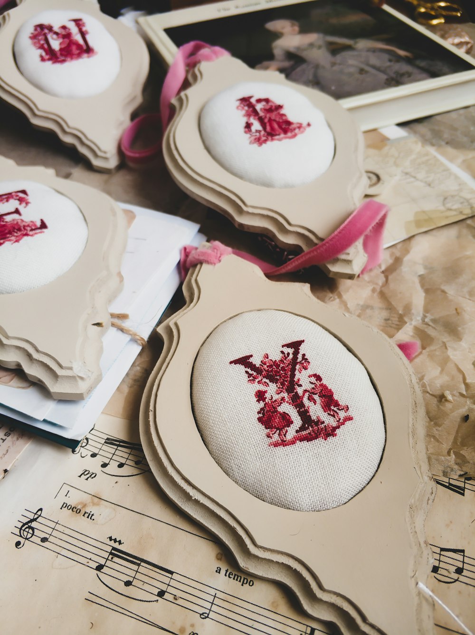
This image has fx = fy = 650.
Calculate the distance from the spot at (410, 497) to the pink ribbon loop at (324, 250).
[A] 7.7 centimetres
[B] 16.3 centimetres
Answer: [A] 7.7 centimetres
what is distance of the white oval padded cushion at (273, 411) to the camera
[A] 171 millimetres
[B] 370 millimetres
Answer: [A] 171 millimetres
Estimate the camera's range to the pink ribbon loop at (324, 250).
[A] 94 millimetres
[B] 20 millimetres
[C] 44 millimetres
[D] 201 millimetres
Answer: [D] 201 millimetres
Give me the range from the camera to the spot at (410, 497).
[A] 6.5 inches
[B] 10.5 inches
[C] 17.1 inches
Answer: [A] 6.5 inches
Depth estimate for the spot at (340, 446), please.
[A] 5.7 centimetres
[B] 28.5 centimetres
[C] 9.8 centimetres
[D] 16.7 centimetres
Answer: [D] 16.7 centimetres
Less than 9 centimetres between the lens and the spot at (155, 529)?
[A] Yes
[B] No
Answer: [B] No
